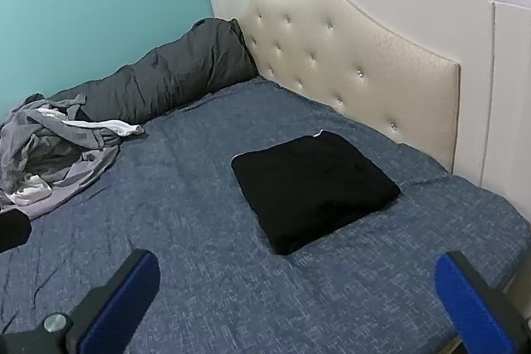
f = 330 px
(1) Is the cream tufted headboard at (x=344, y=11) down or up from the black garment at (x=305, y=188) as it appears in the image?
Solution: up
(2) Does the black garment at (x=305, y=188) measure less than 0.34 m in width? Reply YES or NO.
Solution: YES
